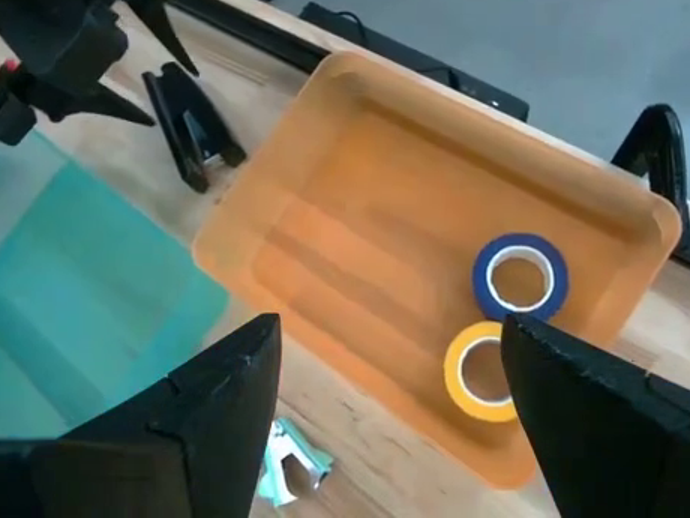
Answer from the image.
how far away is the purple tape roll at (521, 275) from the camera in this shot
A: 13.5 in
B: 52.8 in
C: 104.6 in
D: 26.7 in

A: 13.5 in

The purple tape roll at (521, 275) sits on which side of the fingers, left or right?
A: left
B: right

B: right

